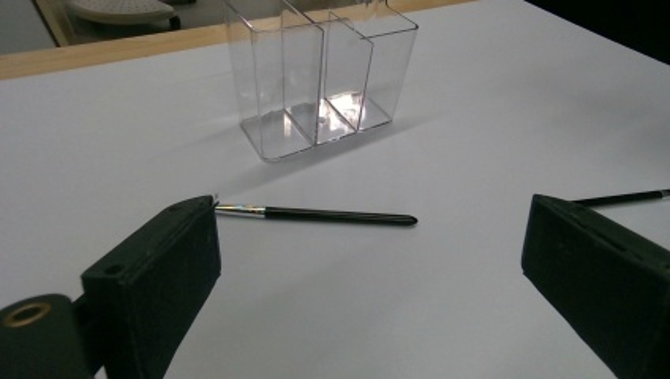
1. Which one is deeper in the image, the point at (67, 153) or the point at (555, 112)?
point at (555, 112)
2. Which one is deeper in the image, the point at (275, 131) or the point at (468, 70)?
point at (468, 70)
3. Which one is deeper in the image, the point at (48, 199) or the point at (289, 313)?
point at (48, 199)
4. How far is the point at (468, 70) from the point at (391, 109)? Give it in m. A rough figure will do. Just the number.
0.16
